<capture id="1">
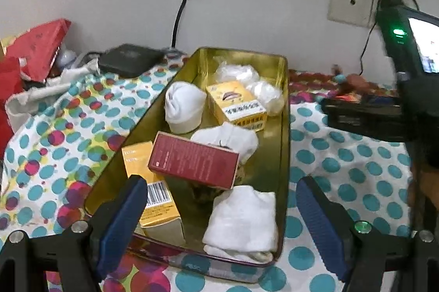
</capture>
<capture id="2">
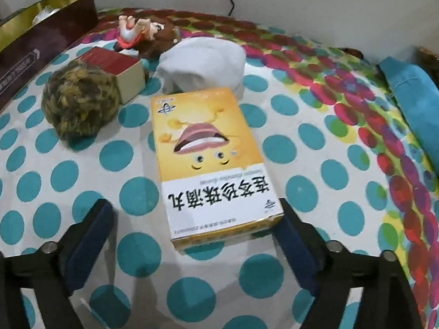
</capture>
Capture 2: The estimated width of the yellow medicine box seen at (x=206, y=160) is 5.0 centimeters.
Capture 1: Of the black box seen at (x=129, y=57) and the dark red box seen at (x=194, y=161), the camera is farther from the black box.
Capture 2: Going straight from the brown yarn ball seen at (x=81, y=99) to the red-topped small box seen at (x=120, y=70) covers 4.4 centimeters.
